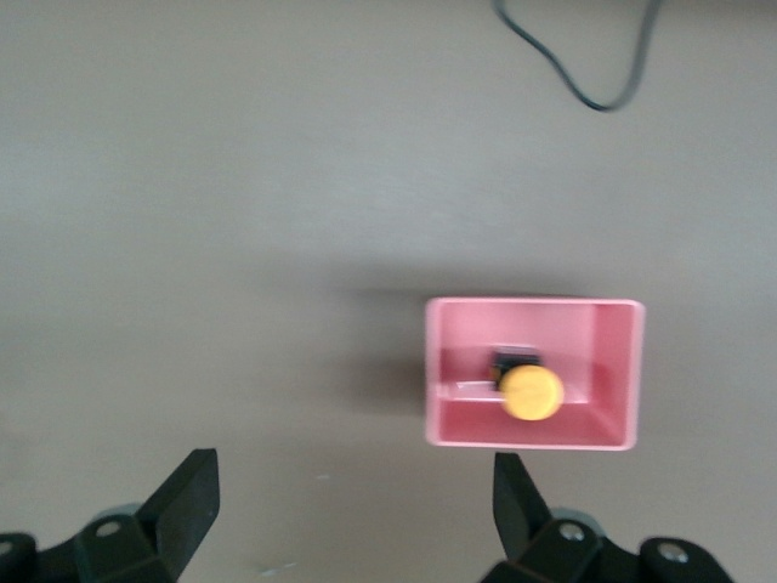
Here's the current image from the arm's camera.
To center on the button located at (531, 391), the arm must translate right.
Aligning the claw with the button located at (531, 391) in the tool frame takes 11 centimeters to the right and 3 centimeters down.
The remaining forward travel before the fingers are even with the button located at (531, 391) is 16 centimeters.
